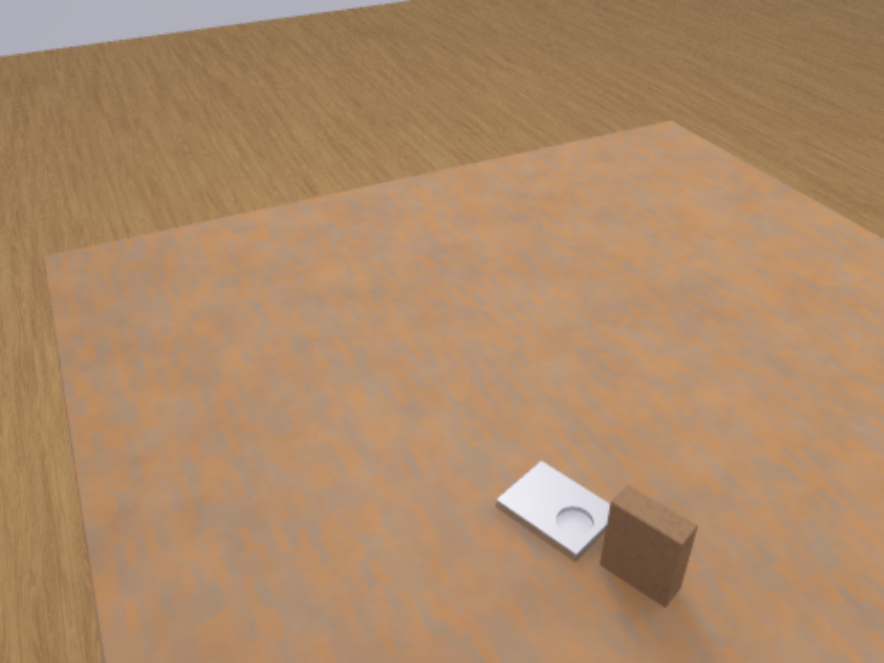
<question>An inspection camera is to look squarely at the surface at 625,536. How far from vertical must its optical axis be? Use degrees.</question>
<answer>About 90°.</answer>
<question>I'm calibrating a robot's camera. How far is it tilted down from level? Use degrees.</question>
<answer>About 37°.</answer>
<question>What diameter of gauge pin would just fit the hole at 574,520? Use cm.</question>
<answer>About 3 centimeters.</answer>
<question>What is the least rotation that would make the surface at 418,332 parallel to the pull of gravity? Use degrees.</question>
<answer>About 90°.</answer>
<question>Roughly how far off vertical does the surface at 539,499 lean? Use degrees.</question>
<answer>About 90°.</answer>
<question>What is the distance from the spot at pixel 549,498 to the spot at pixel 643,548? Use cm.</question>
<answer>About 11 centimeters.</answer>
